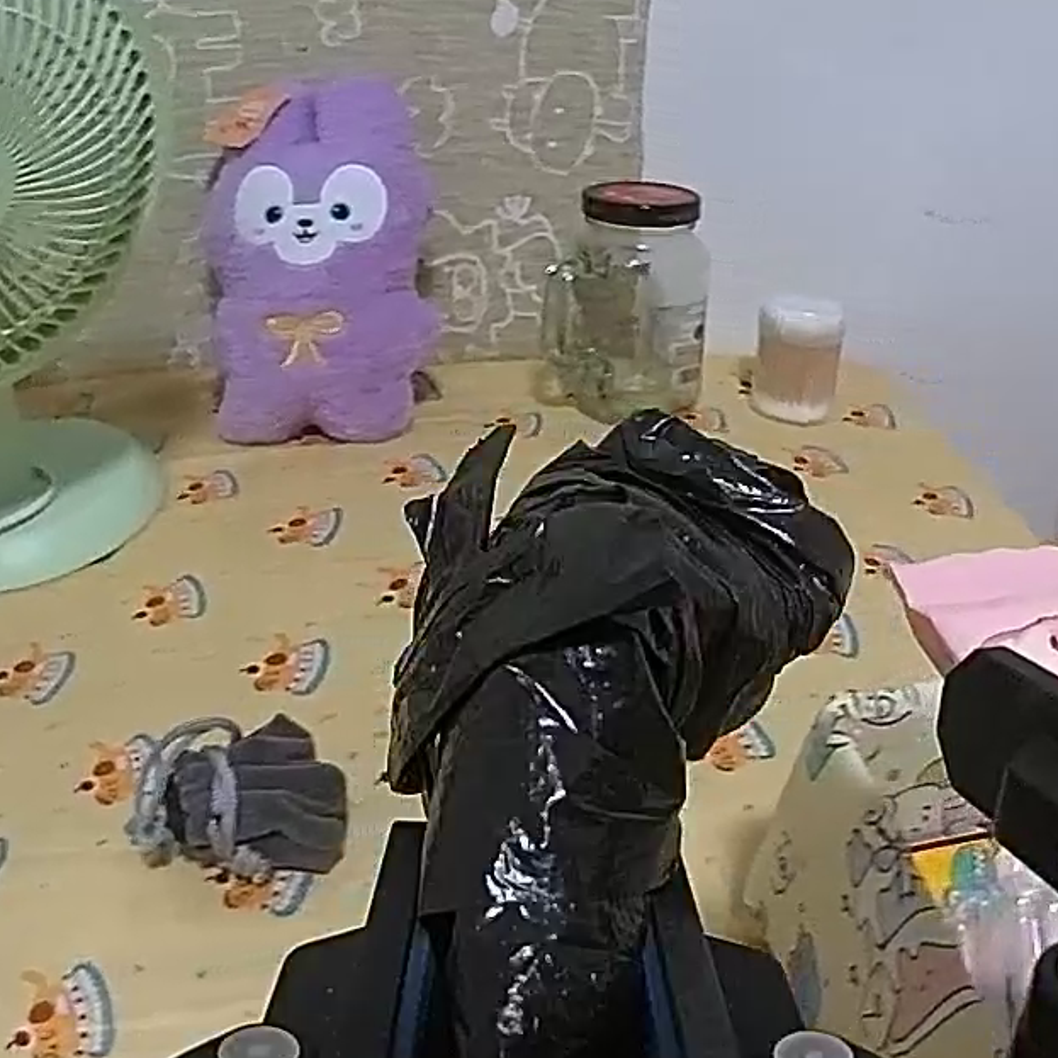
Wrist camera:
Output the position of the purple plush toy relative to the camera: x, y, z in mm, axes x right, y down, z forward.
(-117, -171, 572)
Provide the 3D position vector of the grey glove in the camera's frame, axes x right, y down, z forward, in mm.
(-92, 68, 328)
